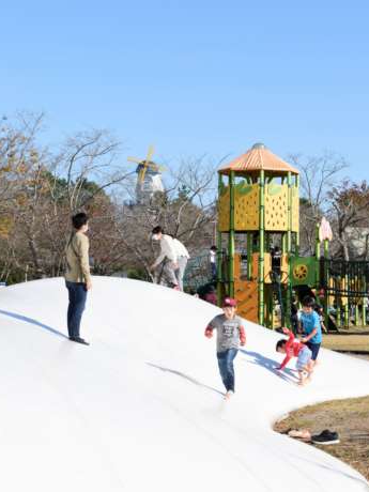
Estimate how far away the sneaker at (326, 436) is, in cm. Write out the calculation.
Edge pixels: (311, 437), (339, 437)
Real span across the view ≈ 34.3 cm
Apparent span = 339 - 311 = 28 px
Focal length ≈ 910 px
Distance from the camera = focal length · real span / apparent span = 910 · 34.3 / 28 = 1114.7 cm
